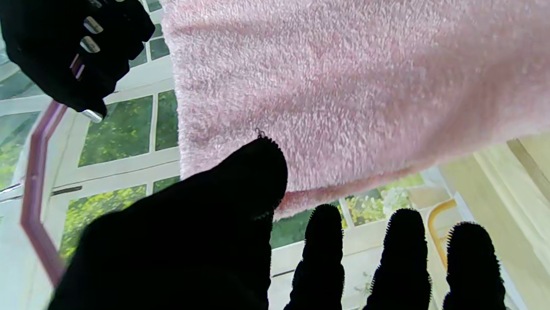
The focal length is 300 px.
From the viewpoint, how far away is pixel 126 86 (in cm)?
87.4

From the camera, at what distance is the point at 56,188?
69.6cm

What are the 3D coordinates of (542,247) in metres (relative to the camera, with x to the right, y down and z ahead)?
(0.299, 0.104, 0.321)

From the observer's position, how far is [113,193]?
68.1cm

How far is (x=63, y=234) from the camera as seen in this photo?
0.629m

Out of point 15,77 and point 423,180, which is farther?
point 15,77

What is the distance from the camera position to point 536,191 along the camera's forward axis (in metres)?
0.303

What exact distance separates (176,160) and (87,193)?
0.696ft

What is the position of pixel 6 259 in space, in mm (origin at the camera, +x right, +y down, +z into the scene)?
(-537, 208, 591)

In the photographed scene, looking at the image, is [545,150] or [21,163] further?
[21,163]

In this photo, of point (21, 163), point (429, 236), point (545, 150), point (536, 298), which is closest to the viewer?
point (545, 150)

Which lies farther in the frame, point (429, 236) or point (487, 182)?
point (429, 236)

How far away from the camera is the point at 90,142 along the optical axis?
0.770 m

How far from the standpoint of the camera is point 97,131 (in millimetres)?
790

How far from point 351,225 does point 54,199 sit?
67.1 cm

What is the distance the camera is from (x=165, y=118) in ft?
2.593

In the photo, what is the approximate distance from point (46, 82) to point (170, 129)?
0.562 meters

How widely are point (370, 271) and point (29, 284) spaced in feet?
2.110

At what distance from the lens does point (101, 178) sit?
707 millimetres

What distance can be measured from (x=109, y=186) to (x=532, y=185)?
76.4 centimetres

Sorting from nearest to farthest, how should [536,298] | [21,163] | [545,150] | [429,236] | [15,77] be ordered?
[545,150]
[536,298]
[429,236]
[21,163]
[15,77]

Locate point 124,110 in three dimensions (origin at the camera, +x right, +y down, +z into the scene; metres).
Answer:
(-0.418, -0.124, 0.824)

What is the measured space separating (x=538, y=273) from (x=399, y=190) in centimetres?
29.2
